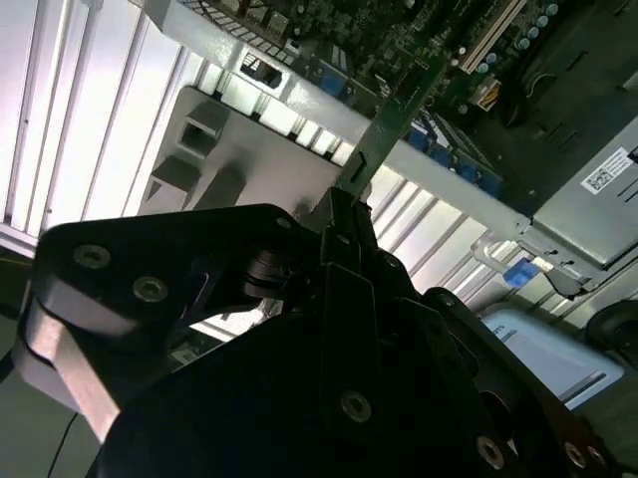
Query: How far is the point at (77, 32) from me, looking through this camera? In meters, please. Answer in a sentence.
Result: The camera sees the point at (77, 32) at a depth of 0.341 meters.
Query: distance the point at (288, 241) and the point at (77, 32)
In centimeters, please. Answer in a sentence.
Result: As the crow flies, the point at (288, 241) to the point at (77, 32) is 35.7 centimeters.
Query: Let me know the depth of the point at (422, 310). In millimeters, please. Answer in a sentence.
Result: The distance from the camera to the point at (422, 310) is 98 millimeters.
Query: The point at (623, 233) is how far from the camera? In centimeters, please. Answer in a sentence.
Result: From the lens, the point at (623, 233) is about 23.3 centimeters away.
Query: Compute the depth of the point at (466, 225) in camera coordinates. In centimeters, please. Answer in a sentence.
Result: In camera coordinates, the point at (466, 225) has a depth of 42.9 centimeters.
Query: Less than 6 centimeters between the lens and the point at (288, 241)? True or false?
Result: false
